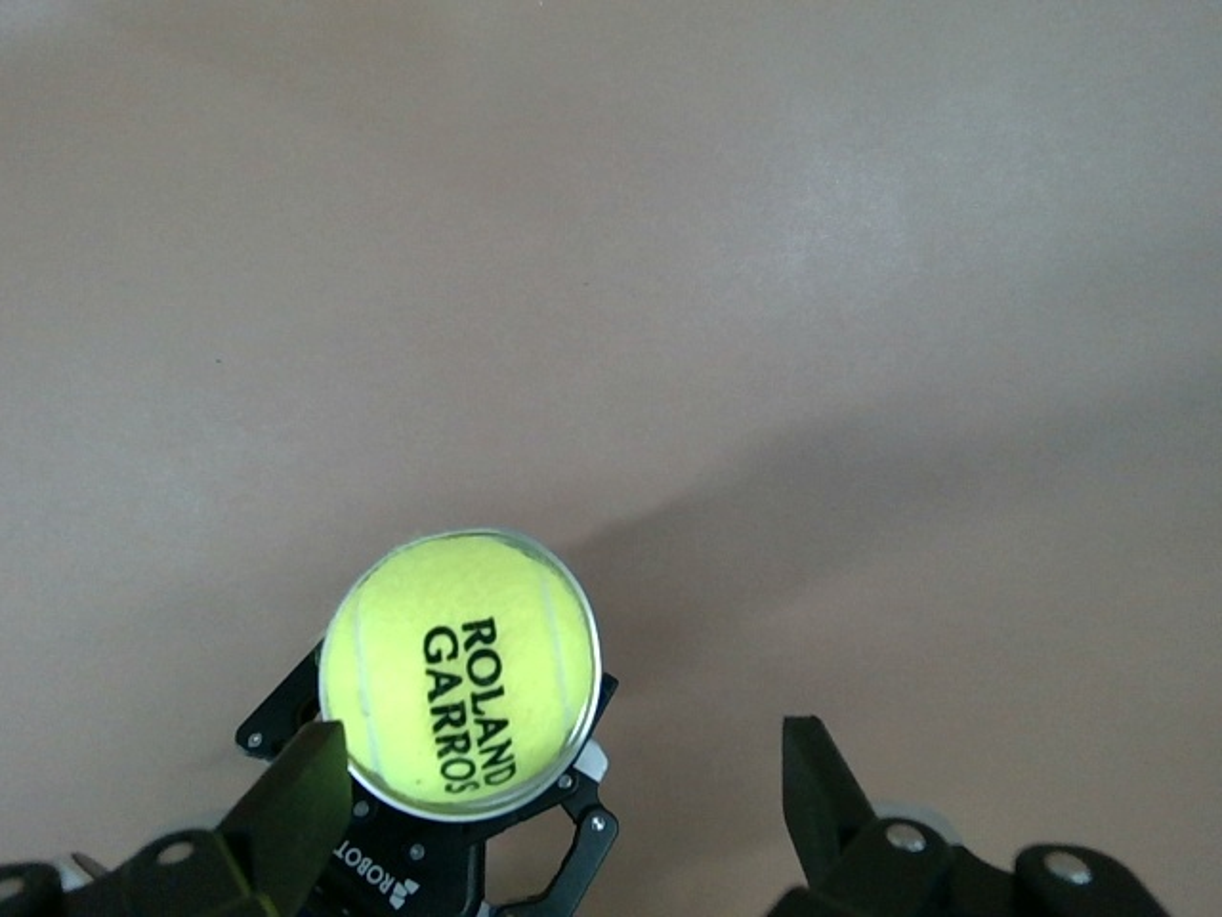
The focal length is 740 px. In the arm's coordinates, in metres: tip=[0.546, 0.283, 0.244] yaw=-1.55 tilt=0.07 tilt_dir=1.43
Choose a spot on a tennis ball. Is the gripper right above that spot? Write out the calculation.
Tennis ball: at (461, 673)
Spot straight below the gripper: (584, 666)
Offset right in the image ≈ -0.031 m
Offset up in the image ≈ 0.002 m
Image right, in the arm's axes = (cos(yaw), sin(yaw)) = (cos(-1.55), sin(-1.55)) = (0.021, -1.000)
Image up, in the arm's axes = (-sin(yaw), cos(yaw)) = (1.000, 0.021)
Move = offset right × image right + offset up × image up = -0.031 × (0.021, -1.000) + 0.002 × (1.000, 0.021) = (0.001, 0.031) m
Target = tip + move = (0.546, 0.283) + (0.001, 0.031) = (0.547, 0.314) m
Distance to move = √(0.001² + 0.031²) = 0.031 m
Lined up (within 0.02 m)? 0.031 ≥ 0.02, so no
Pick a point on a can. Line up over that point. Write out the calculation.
Can: at (568, 595)
Spot straight below the gripper: (584, 666)
Offset right in the image ≈ -0.005 m
Offset up in the image ≈ 0.018 m
Image right, in the arm's axes = (cos(yaw), sin(yaw)) = (cos(-1.55), sin(-1.55)) = (0.021, -1.000)
Image up, in the arm's axes = (-sin(yaw), cos(yaw)) = (1.000, 0.021)
Move = offset right × image right + offset up × image up = -0.005 × (0.021, -1.000) + 0.018 × (1.000, 0.021) = (0.018, 0.005) m
Target = tip + move = (0.546, 0.283) + (0.018, 0.005) = (0.564, 0.288) m
Distance to move = √(0.018² + 0.005²) = 0.019 m
Lined up before moving (within 0.02 m)? 0.019 < 0.02, so yes
